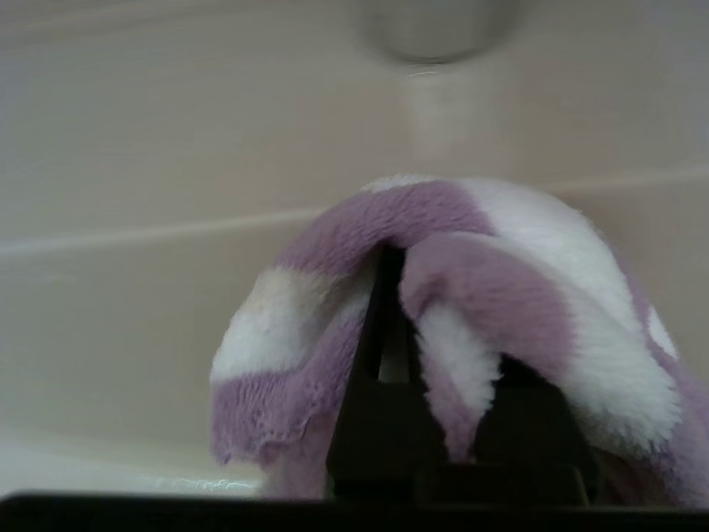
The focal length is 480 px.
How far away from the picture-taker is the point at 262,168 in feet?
0.575

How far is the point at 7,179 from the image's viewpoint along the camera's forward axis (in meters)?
0.205

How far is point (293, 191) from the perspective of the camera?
0.165 meters

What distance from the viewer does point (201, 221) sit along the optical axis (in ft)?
0.546

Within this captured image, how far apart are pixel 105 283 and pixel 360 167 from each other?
0.100 m

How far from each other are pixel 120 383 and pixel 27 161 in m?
0.101

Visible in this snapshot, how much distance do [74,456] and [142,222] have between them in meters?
0.123

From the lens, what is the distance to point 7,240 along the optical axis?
0.609ft

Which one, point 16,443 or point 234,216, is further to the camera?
point 16,443

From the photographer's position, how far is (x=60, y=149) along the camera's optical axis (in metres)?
0.206

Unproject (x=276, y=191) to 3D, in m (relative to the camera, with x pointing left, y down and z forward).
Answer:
(0.026, -0.025, 0.166)

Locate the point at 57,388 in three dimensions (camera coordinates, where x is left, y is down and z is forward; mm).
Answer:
(119, 49, 198)

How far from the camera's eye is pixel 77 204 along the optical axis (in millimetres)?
187

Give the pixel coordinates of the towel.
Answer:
(501, 281)

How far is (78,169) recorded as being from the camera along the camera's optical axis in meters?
0.198

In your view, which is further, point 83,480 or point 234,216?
point 83,480

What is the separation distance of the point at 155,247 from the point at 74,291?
0.125 feet
